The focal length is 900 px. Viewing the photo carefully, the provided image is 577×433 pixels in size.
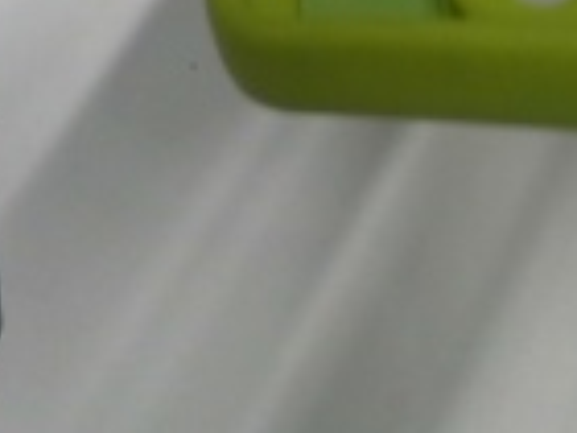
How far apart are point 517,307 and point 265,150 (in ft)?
0.214

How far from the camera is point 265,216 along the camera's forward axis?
0.199 meters

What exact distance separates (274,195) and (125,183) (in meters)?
0.033

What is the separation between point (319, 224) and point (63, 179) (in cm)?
5.7

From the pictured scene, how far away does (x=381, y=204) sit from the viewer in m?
0.200

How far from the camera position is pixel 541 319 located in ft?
0.634

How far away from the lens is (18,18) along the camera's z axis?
213mm

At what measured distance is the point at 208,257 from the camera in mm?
196

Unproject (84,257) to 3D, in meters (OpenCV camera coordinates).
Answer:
(-0.043, 0.008, 0.197)

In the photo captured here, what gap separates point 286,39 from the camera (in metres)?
0.118

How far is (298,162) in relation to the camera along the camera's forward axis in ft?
0.665

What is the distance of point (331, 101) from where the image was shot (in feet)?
0.396

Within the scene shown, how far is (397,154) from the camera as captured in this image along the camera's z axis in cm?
20.3

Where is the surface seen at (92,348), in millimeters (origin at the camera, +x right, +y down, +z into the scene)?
(-40, 26, 191)

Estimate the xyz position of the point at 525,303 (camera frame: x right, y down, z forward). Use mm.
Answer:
(51, 18, 194)

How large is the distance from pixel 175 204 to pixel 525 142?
81 millimetres

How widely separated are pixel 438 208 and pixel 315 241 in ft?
0.094
